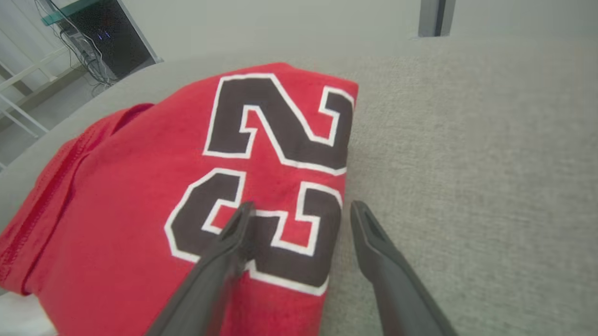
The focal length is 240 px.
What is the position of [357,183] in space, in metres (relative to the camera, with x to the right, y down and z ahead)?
(0.033, 0.009, 0.137)

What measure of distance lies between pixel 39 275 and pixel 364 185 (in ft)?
0.601

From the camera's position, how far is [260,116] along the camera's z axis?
0.360 feet

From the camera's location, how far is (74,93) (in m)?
1.918

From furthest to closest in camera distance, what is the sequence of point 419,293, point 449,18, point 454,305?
point 449,18 → point 454,305 → point 419,293

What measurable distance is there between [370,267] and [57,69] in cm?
293.5

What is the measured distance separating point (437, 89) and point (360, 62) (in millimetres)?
92

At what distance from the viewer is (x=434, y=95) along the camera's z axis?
176 mm

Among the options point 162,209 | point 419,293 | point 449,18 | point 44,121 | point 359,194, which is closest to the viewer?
point 419,293

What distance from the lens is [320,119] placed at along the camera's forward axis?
0.339 feet

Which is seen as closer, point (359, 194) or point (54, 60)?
point (359, 194)

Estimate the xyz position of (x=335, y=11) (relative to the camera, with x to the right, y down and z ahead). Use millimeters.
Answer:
(85, -381, 596)

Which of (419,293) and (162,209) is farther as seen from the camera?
(162,209)

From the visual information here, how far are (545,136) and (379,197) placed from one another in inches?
3.97

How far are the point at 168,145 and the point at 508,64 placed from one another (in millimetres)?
254

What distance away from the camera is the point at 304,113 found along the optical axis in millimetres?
105

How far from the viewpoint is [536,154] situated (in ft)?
0.402

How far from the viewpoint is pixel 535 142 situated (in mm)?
128

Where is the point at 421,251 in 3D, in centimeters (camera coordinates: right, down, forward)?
(5.4, 3.7, 10.3)

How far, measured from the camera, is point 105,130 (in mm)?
151

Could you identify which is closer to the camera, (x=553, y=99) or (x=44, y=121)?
(x=553, y=99)

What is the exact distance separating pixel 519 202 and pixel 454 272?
0.159 feet

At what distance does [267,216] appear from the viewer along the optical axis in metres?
0.093
